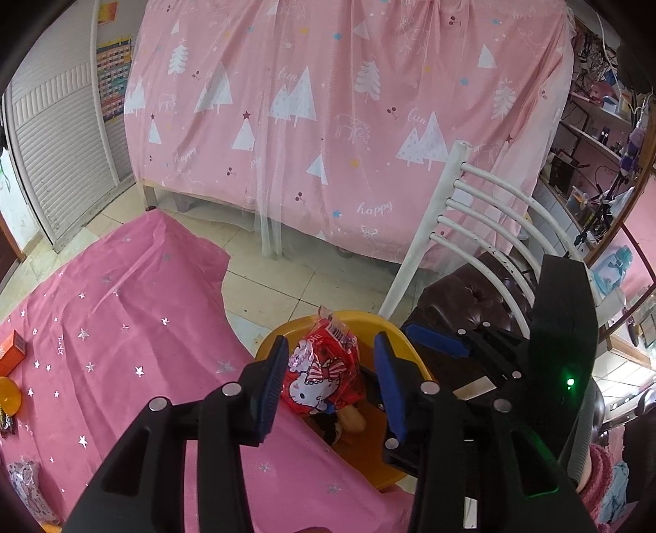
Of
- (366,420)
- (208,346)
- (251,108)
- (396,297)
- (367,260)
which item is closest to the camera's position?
(208,346)

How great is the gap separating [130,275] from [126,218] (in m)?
1.672

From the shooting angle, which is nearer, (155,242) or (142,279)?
(142,279)

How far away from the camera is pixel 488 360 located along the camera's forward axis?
14.8 centimetres

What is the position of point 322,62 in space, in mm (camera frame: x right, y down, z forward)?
(-27, -750, 632)

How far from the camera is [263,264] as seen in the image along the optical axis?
1193 mm

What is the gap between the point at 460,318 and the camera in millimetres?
543

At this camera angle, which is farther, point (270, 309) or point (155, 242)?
point (270, 309)

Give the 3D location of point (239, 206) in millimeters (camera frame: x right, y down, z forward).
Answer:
(-411, -334, 1065)

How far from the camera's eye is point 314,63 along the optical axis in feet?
2.113

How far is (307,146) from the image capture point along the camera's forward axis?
0.840 meters

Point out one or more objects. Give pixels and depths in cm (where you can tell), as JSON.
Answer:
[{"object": "orange box", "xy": [12, 352]}, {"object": "pink curtain", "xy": [349, 122], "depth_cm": 77.2}, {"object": "orange disc", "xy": [9, 400]}, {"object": "pink-clothed table", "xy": [122, 328], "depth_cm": 15.8}, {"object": "red Hello Kitty wrapper", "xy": [322, 376], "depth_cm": 15.1}]

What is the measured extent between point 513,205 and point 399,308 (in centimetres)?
67.6

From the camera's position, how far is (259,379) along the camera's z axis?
0.278 ft

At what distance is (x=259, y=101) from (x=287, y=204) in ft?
1.496

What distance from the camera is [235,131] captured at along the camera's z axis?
0.871 metres

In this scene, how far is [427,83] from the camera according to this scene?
2.074 feet

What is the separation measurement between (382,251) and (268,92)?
78.5 centimetres
